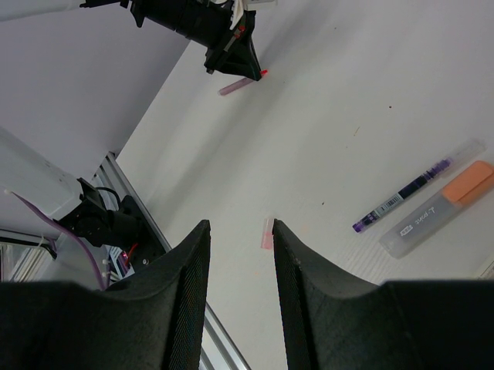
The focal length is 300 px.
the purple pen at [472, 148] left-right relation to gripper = Right.
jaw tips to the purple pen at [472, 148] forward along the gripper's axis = 13.0 cm.
